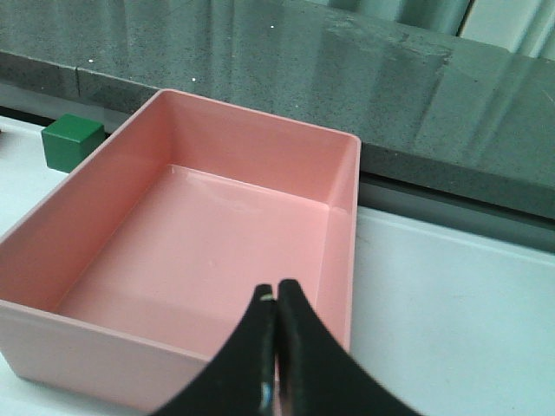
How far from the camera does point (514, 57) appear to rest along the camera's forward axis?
952 mm

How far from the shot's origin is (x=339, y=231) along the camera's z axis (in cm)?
42.4

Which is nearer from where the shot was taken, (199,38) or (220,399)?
(220,399)

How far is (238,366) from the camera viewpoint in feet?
0.244

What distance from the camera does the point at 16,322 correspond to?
262 mm

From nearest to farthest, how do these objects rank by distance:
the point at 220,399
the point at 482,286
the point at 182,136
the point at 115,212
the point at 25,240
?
the point at 220,399 → the point at 25,240 → the point at 115,212 → the point at 482,286 → the point at 182,136

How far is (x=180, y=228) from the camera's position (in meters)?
0.467

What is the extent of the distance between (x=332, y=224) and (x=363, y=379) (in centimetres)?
41.3

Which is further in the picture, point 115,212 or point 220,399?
point 115,212

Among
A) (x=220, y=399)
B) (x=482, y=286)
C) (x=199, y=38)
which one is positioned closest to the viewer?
(x=220, y=399)

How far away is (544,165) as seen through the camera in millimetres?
542

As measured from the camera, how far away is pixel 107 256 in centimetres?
41.7

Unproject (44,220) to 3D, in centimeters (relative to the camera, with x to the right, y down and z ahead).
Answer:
(-17.4, 1.7, 32.5)

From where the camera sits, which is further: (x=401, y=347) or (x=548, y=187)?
(x=548, y=187)

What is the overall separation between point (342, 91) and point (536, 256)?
33.5 cm

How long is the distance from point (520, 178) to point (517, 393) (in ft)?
0.794

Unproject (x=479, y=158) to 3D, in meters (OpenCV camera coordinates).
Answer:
(0.250, -0.049, 0.526)

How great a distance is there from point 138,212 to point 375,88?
0.397 metres

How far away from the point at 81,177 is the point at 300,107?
289 mm

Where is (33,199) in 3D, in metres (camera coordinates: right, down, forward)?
(-0.261, 0.002, 0.467)

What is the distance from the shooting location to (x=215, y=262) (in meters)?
0.437

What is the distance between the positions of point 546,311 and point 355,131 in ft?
0.956

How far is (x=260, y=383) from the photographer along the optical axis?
69mm
